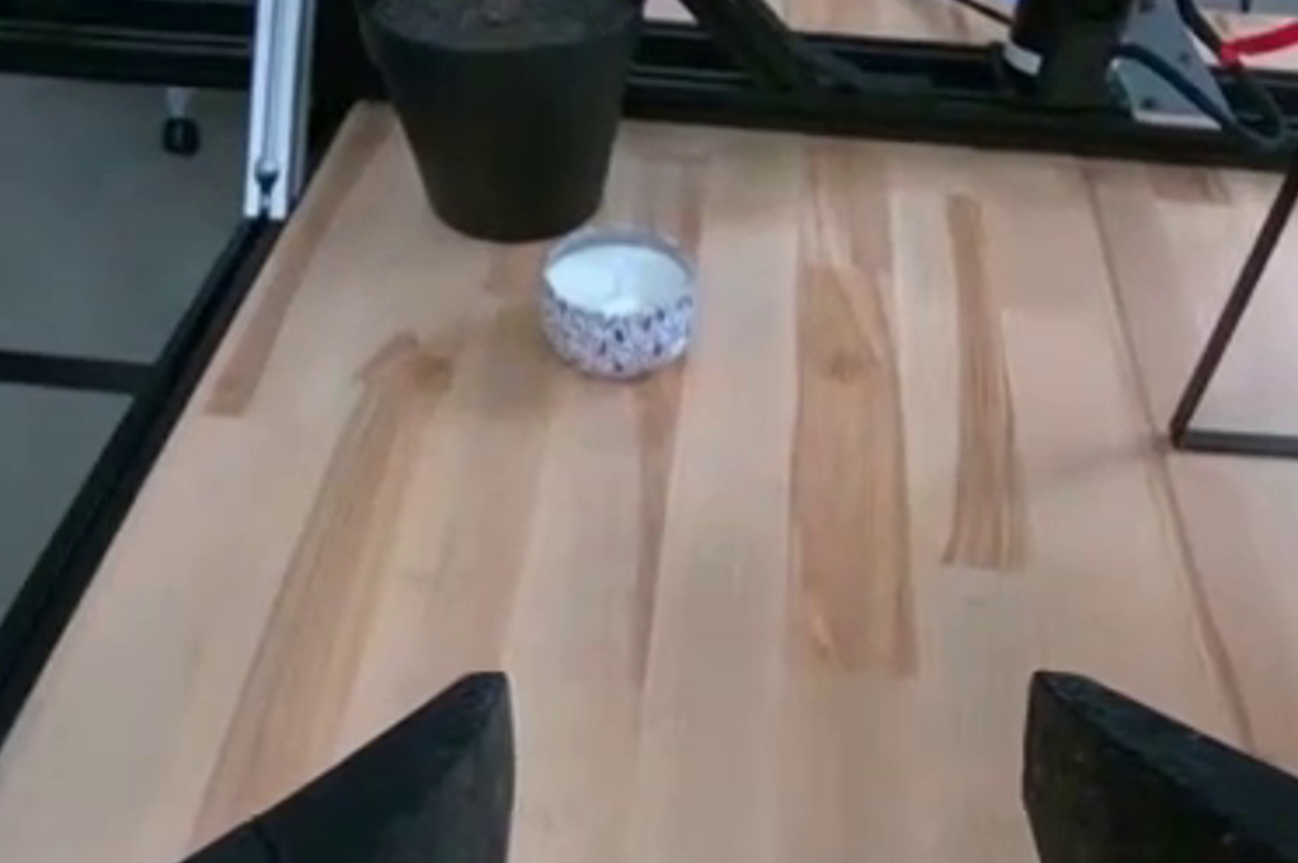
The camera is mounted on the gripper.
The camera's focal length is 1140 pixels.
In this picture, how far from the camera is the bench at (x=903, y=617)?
I'd estimate 37.9 centimetres.
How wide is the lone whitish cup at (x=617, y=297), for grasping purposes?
roughly 5.8 centimetres
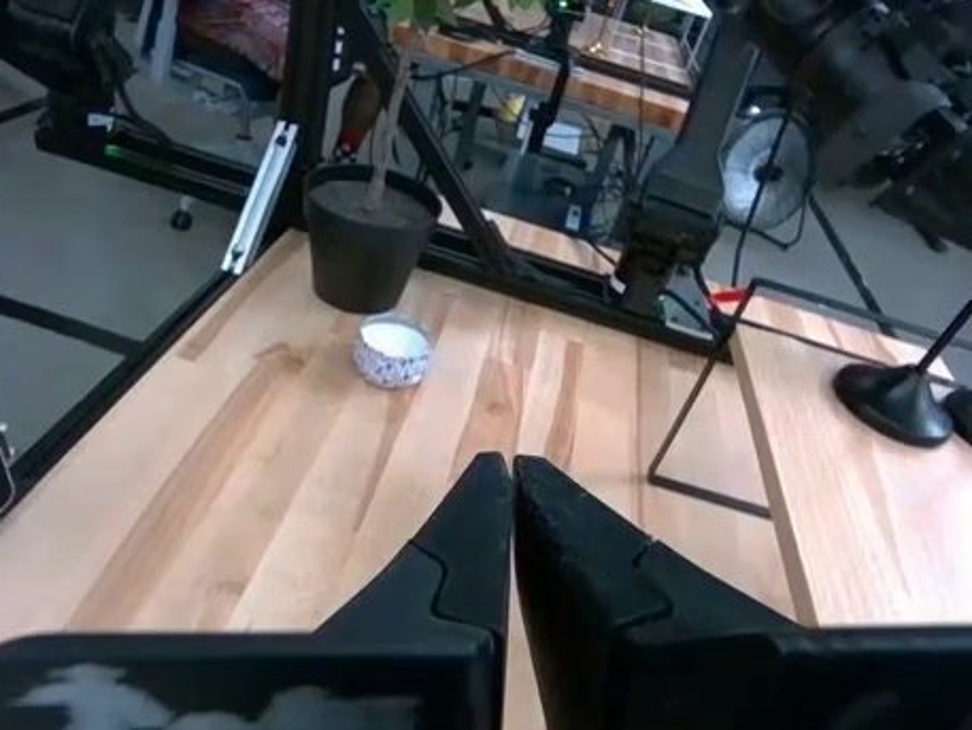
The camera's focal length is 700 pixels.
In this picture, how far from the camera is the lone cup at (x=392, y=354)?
I'd estimate 53.1 centimetres.
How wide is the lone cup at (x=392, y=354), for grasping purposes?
roughly 5.9 centimetres
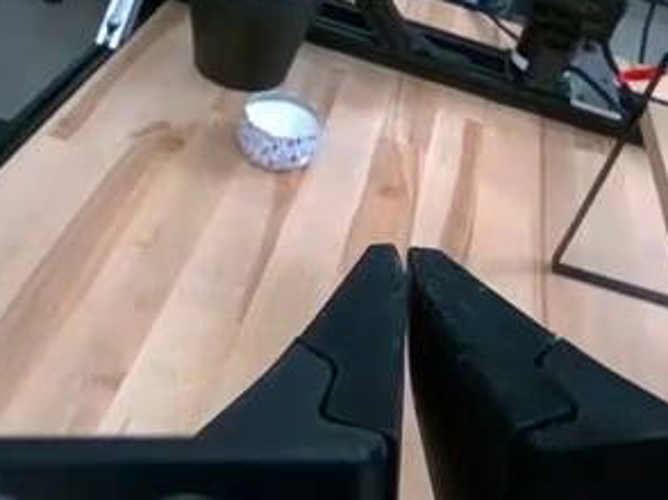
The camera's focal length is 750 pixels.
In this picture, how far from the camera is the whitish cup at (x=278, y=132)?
I'd estimate 53.1 centimetres.
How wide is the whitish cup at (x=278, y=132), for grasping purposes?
roughly 5.9 centimetres
